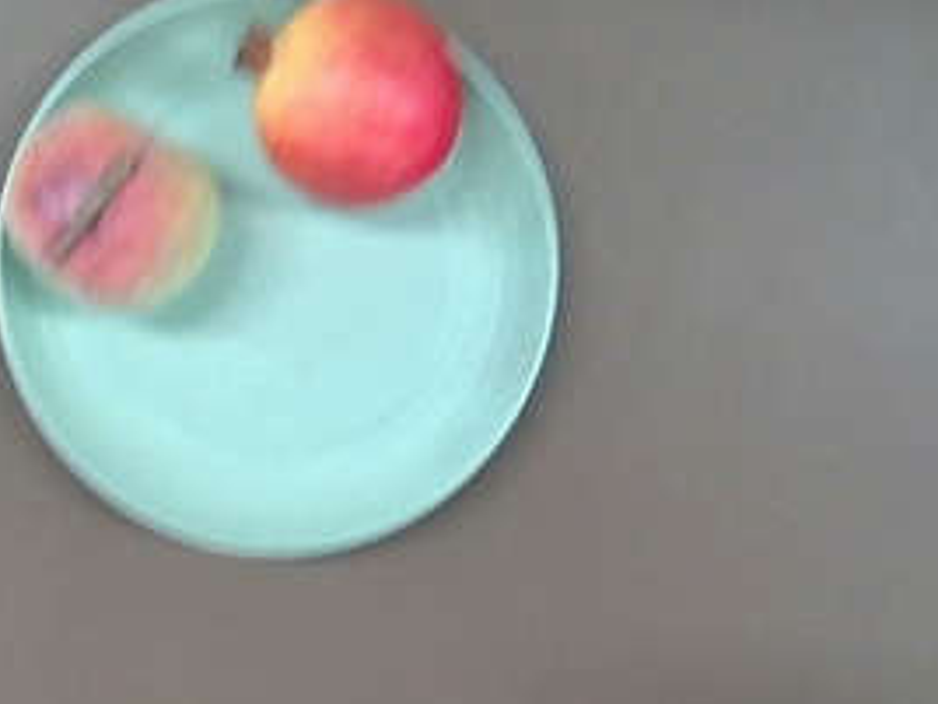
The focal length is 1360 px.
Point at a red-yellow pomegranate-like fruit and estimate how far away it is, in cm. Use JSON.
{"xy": [358, 99], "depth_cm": 49.0}
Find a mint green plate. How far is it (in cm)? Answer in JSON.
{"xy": [348, 355], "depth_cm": 57.0}
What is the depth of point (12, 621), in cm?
59.2
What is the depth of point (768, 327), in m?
0.574
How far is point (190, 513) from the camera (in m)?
0.569
